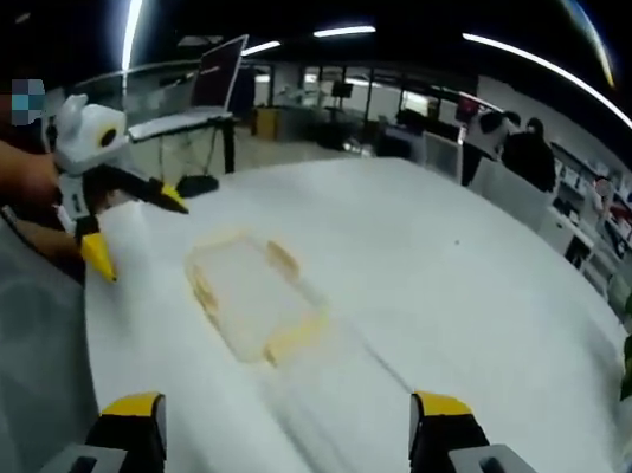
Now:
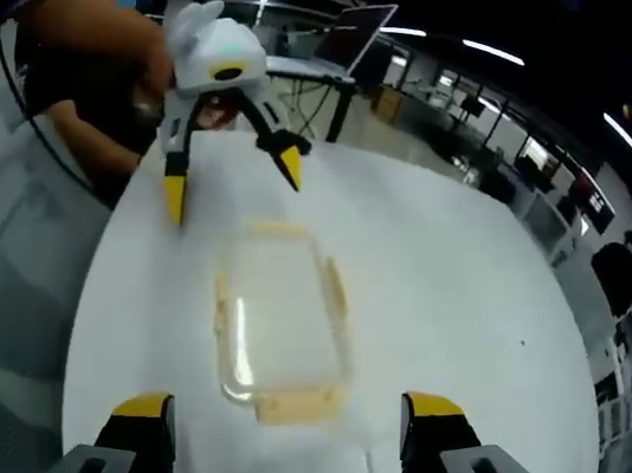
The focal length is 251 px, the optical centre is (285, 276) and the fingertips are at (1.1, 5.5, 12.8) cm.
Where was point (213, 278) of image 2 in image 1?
[190, 286]
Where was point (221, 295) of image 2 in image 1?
[205, 290]
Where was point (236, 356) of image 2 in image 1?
[232, 330]
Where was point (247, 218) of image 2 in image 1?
[193, 242]
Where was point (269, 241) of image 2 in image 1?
[217, 250]
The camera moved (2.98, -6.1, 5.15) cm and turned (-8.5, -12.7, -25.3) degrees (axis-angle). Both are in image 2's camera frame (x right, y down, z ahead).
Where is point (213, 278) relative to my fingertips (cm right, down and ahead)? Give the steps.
Same point in image 1: (190, 286)
Lens distortion: small
Corrected for the turn = (190, 286) rotated by (8.5, 12.7, 25.3) degrees = (260, 222)
Shift in y = 222 − 278 = -56 px
Pixels from centre = 222 − 276 = -54 px
Depth = (focal length × move down − pixels from centre × move ahead) ÷ shift = (251 × (-6.1) − (-54) × 5.15) ÷ (-56) = (-1531.1 − (-278.1)) ÷ (-56) = -1253 ÷ (-56) = 22.4 cm
Right of the camera ≈ -6.6 cm
Down from the camera ≈ 0.2 cm
Offset = (right, down, depth) − fingertips = (-6.6, 0.2, 22.4) − (1.1, 5.5, 12.8) = (-7.7, -5.3, 9.6) cm
Between the fingers? no
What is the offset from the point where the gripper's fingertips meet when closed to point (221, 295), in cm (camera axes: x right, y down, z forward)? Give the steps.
Same point in image 1: (205, 290)
Lens distortion: small
Corrected for the turn = (205, 290) rotated by (8.5, 12.7, 25.3) degrees = (271, 231)
Shift in y = 231 − 295 = -64 px
Pixels from centre = 231 − 276 = -45 px
Depth = (focal length × move down − pixels from centre × move ahead) ÷ shift = (251 × (-6.1) − (-45) × 5.15) ÷ (-64) = (-1531.1 − (-231.75)) ÷ (-64) = -1299.35 ÷ (-64) = 20.3 cm
Right of the camera = (x − centre x) × depth ÷ focal length = (221 − 285) × 20.3 ÷ 251 = -5.2 cm
Down from the camera = (y − centre y) × depth ÷ focal length = (295 − 276) × 20.3 ÷ 251 = 1.5 cm
Offset = (right, down, depth) − fingertips = (-5.2, 1.5, 20.3) − (1.1, 5.5, 12.8) = (-6.3, -4.0, 7.5) cm
Between the fingers? no
